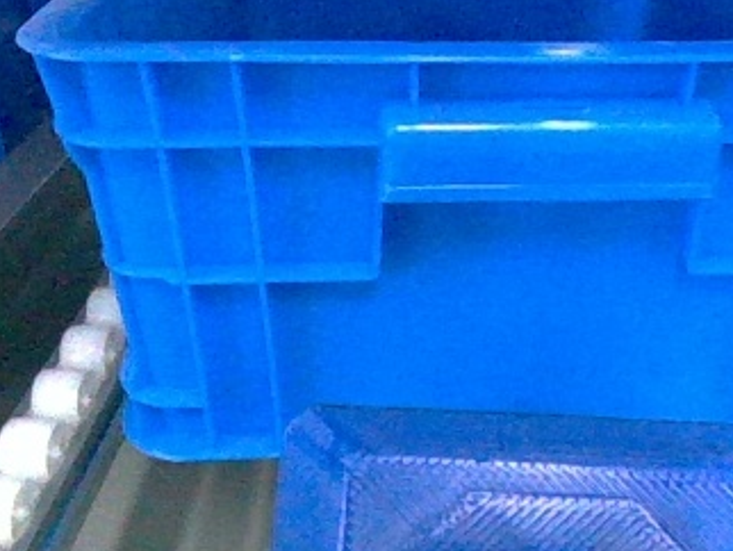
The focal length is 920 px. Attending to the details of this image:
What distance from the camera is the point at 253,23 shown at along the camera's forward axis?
0.68 m

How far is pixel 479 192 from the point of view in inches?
10.87

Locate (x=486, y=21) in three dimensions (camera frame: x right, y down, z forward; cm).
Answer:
(8.9, -18.5, 69.9)

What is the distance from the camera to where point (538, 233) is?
303 millimetres

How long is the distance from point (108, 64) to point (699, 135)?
172mm

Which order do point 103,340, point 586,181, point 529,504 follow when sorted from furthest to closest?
point 103,340, point 586,181, point 529,504

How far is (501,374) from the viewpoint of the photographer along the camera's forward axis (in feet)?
1.10

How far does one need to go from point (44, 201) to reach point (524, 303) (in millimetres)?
340

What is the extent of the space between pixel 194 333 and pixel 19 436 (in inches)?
4.67

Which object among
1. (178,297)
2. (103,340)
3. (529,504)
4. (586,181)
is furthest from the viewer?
(103,340)

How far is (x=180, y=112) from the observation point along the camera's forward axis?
28.3 cm

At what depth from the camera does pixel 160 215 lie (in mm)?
303

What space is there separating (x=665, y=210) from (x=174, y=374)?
0.18 meters

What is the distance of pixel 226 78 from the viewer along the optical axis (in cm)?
27.7

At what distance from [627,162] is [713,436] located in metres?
0.22

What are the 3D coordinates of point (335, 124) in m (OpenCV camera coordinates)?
(-0.009, -0.044, 0.283)

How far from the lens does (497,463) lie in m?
0.07

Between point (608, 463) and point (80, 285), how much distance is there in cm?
51.5

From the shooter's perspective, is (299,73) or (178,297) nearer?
(299,73)

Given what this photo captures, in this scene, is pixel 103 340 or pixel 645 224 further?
pixel 103 340

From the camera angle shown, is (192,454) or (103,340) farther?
(103,340)

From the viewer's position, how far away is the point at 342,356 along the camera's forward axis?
1.093 ft

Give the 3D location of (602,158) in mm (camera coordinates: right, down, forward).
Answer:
(69, -34, 272)
